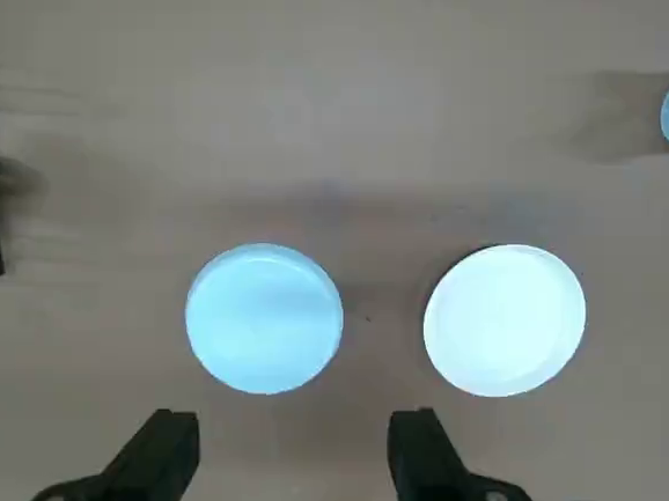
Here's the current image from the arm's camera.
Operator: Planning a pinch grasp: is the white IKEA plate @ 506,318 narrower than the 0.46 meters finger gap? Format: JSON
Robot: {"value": true}
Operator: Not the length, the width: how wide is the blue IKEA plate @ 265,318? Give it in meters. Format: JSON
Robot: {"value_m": 0.177}
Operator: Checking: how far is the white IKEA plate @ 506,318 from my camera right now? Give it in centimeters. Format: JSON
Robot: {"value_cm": 52.4}
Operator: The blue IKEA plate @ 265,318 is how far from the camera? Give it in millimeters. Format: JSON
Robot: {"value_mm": 495}
